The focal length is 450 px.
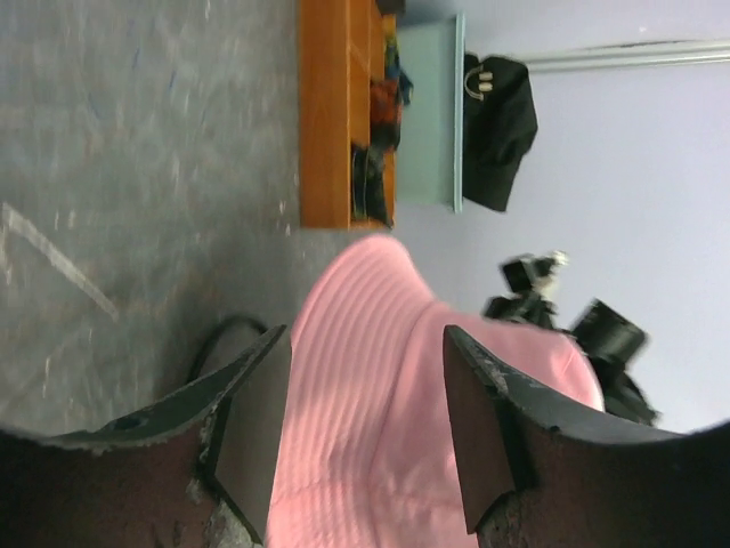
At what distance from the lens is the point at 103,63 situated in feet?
0.654

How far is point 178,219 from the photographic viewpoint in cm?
25.5

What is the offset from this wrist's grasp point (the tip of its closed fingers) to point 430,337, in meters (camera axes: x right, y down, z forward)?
(0.035, 0.017, 0.102)

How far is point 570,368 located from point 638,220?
0.718m

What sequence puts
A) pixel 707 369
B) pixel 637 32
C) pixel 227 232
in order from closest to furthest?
pixel 227 232, pixel 637 32, pixel 707 369

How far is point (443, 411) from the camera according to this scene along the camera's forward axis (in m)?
0.220

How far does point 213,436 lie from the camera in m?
0.074

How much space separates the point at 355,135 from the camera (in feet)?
1.583

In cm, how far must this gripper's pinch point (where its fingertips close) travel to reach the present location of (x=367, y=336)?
9.4

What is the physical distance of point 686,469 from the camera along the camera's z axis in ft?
0.128

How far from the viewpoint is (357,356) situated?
0.759ft

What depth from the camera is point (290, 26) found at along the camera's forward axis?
0.396 metres

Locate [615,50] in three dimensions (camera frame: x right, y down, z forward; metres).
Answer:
(0.446, -0.407, 0.806)

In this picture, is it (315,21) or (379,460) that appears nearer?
(379,460)

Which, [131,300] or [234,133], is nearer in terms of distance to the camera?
[131,300]

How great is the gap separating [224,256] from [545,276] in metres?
0.380

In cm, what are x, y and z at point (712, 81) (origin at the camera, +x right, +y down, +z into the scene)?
(61.2, -34.5, 79.3)

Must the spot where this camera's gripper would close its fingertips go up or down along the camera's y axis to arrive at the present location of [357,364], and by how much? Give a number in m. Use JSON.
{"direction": "down", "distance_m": 0.028}

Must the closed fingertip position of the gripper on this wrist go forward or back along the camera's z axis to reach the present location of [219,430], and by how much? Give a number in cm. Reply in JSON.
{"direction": "back", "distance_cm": 7.3}

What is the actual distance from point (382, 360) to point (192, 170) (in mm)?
159

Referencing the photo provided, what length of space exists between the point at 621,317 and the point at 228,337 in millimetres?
431

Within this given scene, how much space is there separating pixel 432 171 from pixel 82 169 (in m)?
0.537

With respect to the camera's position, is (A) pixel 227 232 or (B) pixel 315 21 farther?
(B) pixel 315 21

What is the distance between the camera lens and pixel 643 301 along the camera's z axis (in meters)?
0.834

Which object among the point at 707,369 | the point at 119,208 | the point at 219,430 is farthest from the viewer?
the point at 707,369

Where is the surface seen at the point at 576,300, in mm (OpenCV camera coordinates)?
(397, 54, 860)

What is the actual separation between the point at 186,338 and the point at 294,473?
4.26 inches
